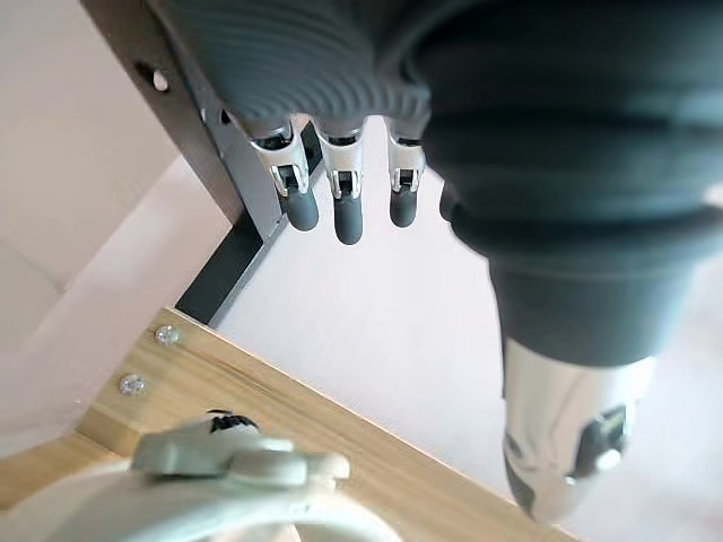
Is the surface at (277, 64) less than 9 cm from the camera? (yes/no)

yes

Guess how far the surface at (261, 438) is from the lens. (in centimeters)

7.8 cm

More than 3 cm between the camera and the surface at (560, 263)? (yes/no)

yes

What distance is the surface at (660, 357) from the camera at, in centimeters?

29.4 cm

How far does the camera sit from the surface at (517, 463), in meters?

0.068 m

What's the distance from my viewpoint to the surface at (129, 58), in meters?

0.091 m

